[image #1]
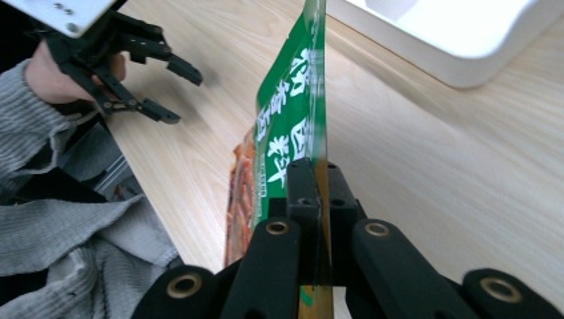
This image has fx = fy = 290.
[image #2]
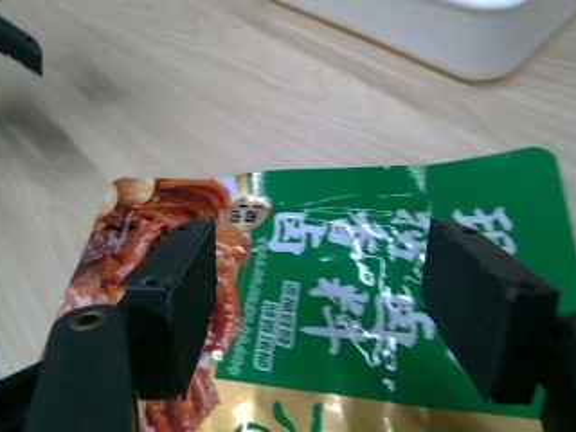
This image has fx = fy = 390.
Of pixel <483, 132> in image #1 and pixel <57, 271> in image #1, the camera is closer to pixel <483, 132> in image #1.
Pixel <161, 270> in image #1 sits 36.7 cm from the camera.
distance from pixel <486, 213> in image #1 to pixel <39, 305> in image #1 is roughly 40.5 cm
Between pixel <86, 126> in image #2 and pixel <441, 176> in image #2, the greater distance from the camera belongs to pixel <86, 126> in image #2.
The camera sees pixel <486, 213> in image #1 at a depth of 19.8 cm.
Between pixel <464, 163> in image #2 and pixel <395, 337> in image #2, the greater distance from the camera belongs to pixel <464, 163> in image #2.
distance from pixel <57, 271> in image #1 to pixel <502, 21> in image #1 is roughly 51.8 cm
